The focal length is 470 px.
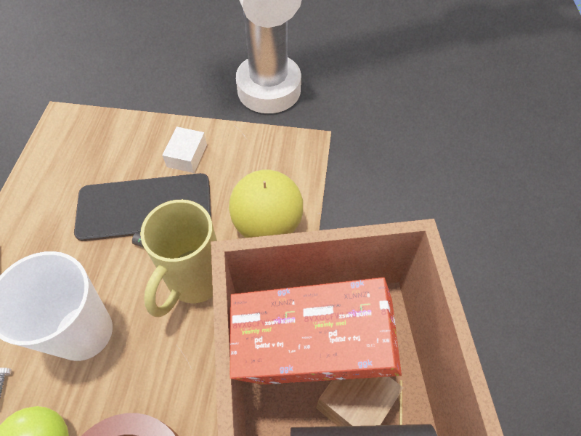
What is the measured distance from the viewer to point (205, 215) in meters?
0.438

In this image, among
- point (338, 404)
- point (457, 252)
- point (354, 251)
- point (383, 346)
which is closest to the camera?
point (383, 346)

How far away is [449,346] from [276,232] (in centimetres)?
20.4

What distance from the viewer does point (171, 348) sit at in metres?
0.479

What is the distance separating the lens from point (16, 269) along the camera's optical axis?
0.415 metres

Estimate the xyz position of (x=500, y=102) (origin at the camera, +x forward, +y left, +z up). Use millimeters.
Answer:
(660, -297, 164)

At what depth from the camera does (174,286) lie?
0.469 meters

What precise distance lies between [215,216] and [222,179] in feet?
0.182

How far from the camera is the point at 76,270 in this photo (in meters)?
0.430

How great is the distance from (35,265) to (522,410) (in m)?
0.480

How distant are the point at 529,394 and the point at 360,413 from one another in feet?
0.615

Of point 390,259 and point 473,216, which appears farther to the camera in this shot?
point 473,216

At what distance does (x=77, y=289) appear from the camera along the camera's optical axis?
0.468 m

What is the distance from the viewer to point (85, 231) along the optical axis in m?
0.540

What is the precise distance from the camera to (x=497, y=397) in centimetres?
45.8

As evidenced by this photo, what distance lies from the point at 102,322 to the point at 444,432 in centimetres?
33.4

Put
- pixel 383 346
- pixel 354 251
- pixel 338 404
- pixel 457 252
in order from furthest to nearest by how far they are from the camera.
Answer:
pixel 457 252 → pixel 354 251 → pixel 338 404 → pixel 383 346

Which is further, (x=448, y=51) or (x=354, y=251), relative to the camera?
(x=448, y=51)

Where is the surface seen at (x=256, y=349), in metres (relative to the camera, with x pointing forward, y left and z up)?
(0.350, 0.025, -0.099)

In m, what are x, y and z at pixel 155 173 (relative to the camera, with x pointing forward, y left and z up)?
(0.592, 0.172, 0.057)

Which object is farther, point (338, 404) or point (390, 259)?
point (390, 259)

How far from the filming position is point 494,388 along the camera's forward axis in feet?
1.517

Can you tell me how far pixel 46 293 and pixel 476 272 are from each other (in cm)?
45.3
